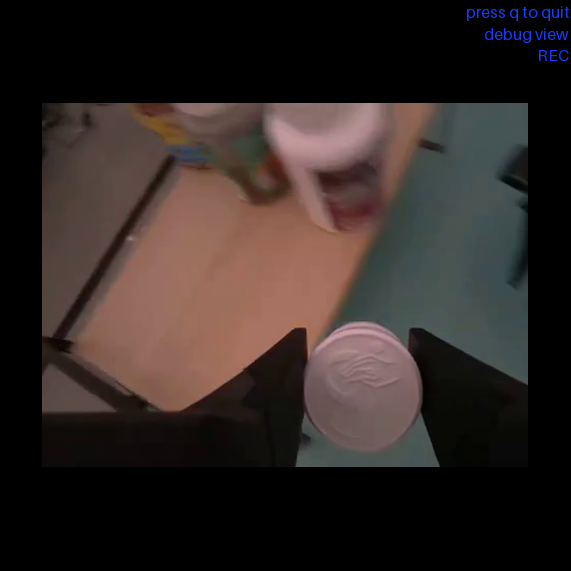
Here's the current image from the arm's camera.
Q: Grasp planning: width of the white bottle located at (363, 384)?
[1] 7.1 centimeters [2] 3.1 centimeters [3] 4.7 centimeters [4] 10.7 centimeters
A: [2] 3.1 centimeters
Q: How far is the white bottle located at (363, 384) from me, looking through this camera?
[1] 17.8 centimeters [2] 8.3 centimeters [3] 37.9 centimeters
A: [2] 8.3 centimeters
